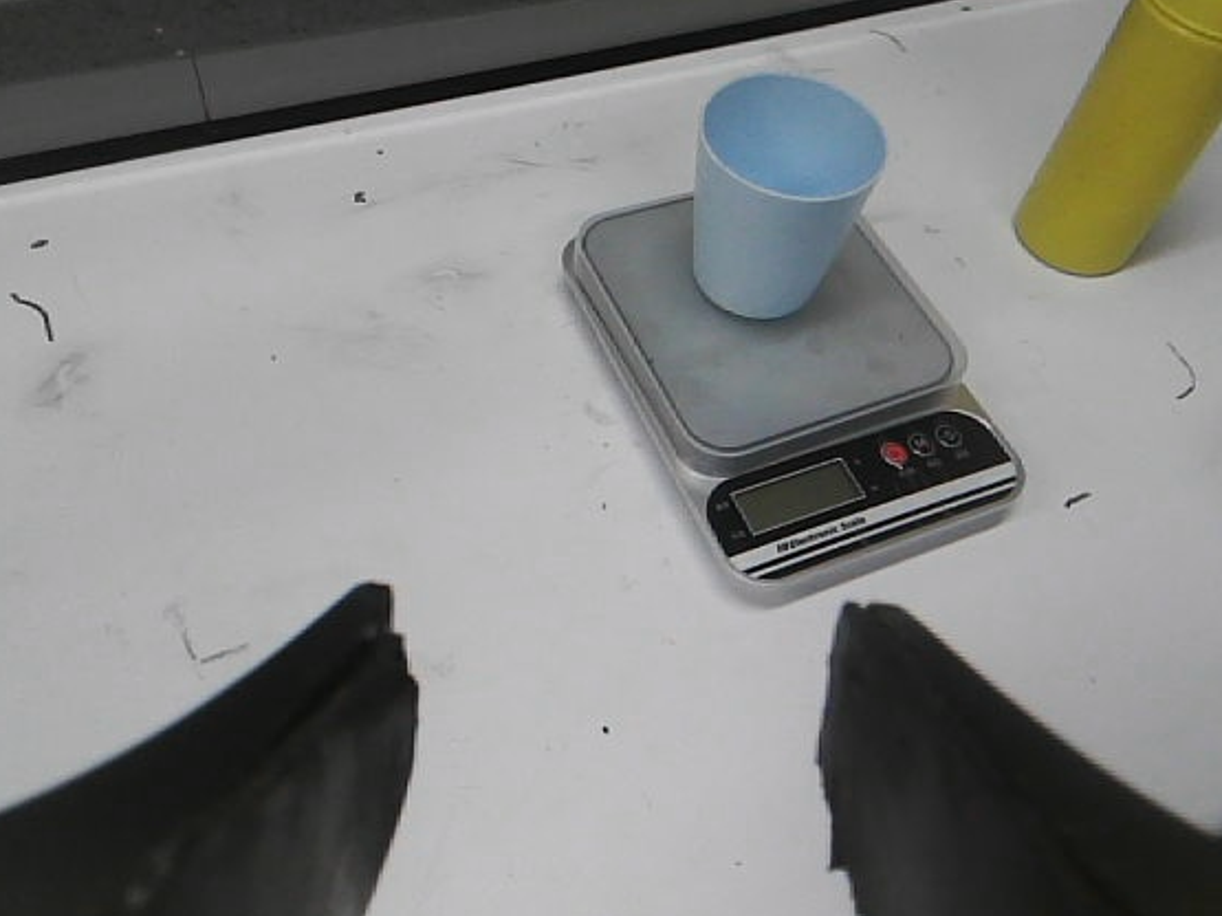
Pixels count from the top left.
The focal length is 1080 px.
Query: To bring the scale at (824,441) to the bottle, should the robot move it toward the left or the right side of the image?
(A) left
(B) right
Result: B
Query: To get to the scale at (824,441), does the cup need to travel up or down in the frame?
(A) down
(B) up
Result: A
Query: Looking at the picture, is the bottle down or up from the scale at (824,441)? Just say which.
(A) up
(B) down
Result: A
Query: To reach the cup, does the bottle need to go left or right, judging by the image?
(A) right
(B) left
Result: B
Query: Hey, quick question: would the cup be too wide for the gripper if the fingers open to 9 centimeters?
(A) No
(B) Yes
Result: A
